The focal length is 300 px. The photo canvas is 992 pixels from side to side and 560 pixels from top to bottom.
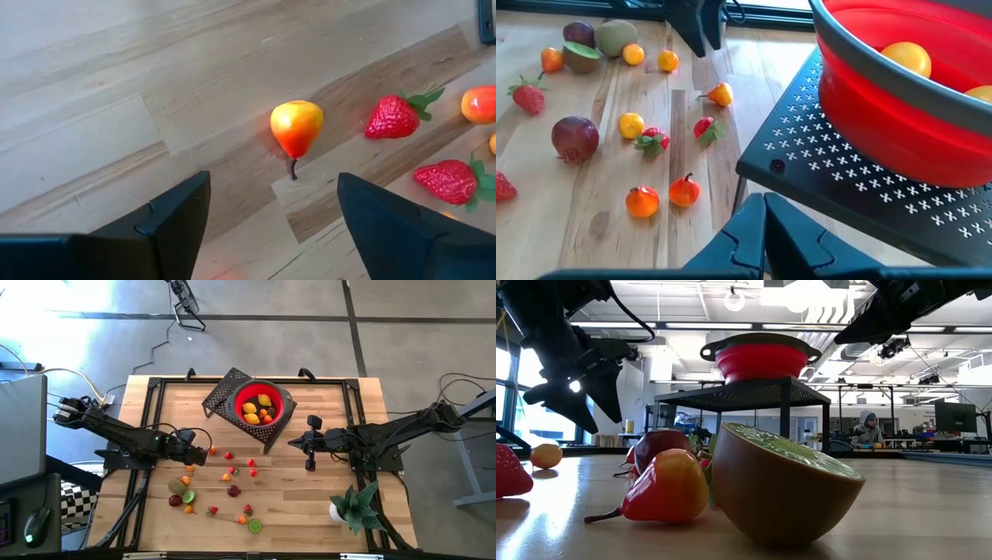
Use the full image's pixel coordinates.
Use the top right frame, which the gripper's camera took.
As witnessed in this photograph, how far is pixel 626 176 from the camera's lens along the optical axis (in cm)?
33.1

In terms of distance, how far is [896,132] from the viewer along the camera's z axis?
16.4 centimetres

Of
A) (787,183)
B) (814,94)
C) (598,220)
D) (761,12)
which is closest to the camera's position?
(787,183)

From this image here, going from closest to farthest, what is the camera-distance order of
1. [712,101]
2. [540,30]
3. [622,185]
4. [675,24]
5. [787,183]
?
[787,183] → [622,185] → [675,24] → [712,101] → [540,30]

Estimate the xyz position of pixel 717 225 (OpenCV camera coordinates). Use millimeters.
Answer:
(-27, 87, 305)

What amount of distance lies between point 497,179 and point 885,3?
38.2 cm

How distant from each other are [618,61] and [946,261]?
19.11 inches

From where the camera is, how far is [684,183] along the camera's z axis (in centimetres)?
30.8

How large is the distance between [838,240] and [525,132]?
1.320 ft

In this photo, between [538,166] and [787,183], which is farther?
[538,166]

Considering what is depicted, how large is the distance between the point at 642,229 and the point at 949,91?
0.884 feet

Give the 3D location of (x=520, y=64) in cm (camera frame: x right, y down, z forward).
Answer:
(-33.0, -11.1, 44.0)

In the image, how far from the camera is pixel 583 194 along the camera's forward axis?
0.307 m

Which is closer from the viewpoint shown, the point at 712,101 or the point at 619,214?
the point at 619,214

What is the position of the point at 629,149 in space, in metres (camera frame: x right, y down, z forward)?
(-0.138, 0.012, 0.359)

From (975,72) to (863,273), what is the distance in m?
0.289

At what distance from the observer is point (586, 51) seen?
0.434 metres

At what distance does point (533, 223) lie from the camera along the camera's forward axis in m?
0.277

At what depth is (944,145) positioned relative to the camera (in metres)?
0.151

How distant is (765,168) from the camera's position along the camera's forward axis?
0.189 meters

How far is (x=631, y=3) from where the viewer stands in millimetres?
580

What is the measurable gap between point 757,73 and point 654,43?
0.628ft

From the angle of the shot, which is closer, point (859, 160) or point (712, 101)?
point (859, 160)
